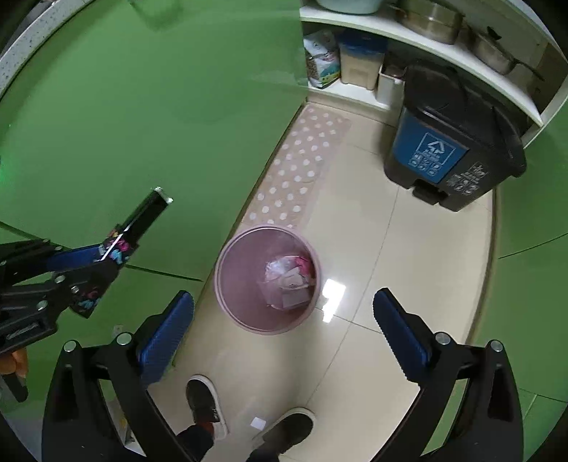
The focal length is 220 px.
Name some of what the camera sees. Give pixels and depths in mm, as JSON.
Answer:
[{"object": "crumpled pink paper", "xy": [305, 264], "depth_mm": 567}, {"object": "dotted mat", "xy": [303, 165], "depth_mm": 799}, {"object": "pink bin", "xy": [245, 315], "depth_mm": 450}, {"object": "green cabinets", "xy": [136, 122], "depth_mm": 248}, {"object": "blue recycling label", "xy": [452, 148], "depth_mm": 423}]

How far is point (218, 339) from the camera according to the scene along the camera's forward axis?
657 millimetres

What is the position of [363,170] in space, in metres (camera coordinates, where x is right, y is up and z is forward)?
(0.292, 0.222, 0.768)

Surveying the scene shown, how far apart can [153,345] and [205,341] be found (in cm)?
71.6

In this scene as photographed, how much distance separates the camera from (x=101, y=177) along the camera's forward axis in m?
0.230

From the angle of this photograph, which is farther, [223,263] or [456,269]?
[456,269]

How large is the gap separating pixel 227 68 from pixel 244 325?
1.699ft

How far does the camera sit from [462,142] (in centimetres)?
37.7

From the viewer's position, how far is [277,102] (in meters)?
0.629

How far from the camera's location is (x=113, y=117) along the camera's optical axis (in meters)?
0.205

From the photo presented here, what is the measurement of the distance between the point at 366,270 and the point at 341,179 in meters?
0.330

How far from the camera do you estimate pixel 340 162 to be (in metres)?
0.788

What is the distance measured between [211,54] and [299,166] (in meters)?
0.540

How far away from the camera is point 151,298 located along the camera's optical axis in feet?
1.394

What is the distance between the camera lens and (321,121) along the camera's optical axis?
0.844 meters

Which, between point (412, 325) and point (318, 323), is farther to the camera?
point (318, 323)

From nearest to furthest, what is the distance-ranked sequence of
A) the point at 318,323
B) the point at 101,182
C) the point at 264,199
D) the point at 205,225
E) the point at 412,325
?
the point at 412,325, the point at 101,182, the point at 205,225, the point at 318,323, the point at 264,199

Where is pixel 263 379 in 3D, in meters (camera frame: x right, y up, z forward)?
(-0.063, -0.475, 0.602)
